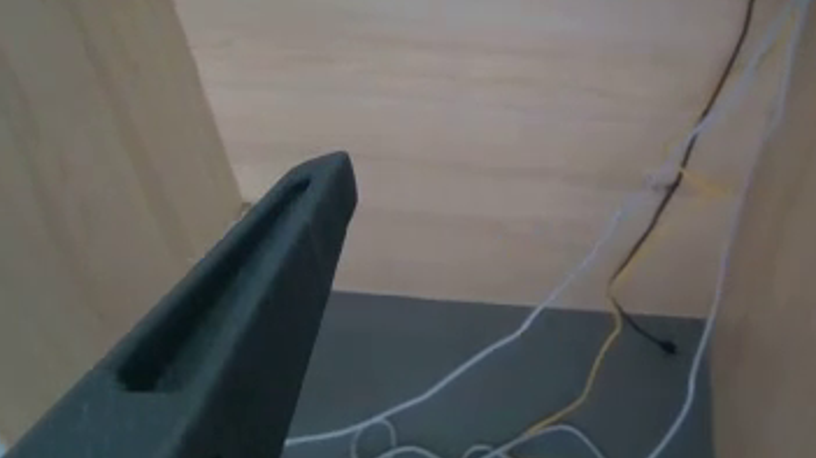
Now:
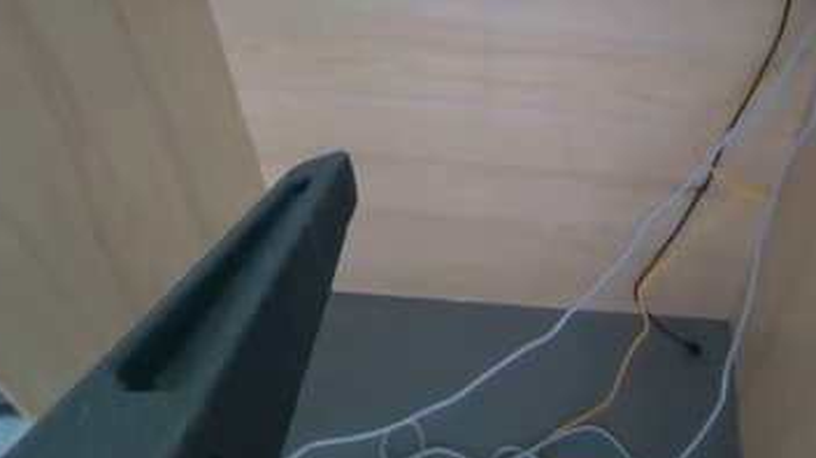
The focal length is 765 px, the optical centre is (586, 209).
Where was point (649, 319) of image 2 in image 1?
[622, 317]
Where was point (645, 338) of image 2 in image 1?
[617, 336]
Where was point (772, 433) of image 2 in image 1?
[741, 432]
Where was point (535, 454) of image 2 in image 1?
[506, 453]
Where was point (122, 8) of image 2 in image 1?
[78, 5]
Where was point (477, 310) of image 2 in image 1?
[452, 308]
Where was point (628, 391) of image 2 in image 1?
[601, 390]
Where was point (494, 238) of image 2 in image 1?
[466, 236]
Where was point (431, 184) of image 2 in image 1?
[402, 183]
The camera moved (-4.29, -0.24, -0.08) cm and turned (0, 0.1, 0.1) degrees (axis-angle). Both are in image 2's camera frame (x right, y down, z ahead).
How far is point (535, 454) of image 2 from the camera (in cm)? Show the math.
Match in image 1: (506, 453)
Lens distortion: small
With the camera's turn undone = (506, 453) rotated by (0, -0.1, -0.1) degrees = (505, 453)
Parallax in x = 505 − 535 = -30 px
Pixels from centre = 505 − 586 = -81 px
Depth = (focal length × move right − pixels from centre × move ahead) ÷ parallax = (765 × (-4.29) − (-81) × (-0.08)) ÷ (-30) = (-3281.85 − 6.48) ÷ (-30) = -3288.33 ÷ (-30) = 109.6 cm
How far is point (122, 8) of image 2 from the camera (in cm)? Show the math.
Match in image 1: (78, 5)
Lens distortion: small
With the camera's turn undone = (78, 5) rotated by (0, -0.1, -0.1) degrees = (76, 6)
Parallax in x = 76 − 122 = -46 px
Pixels from centre = 76 − 586 = -510 px
Depth = (focal length × move right − pixels from centre × move ahead) ÷ parallax = (765 × (-4.29) − (-510) × (-0.08)) ÷ (-46) = (-3281.85 − 40.8) ÷ (-46) = -3322.65 ÷ (-46) = 72.2 cm
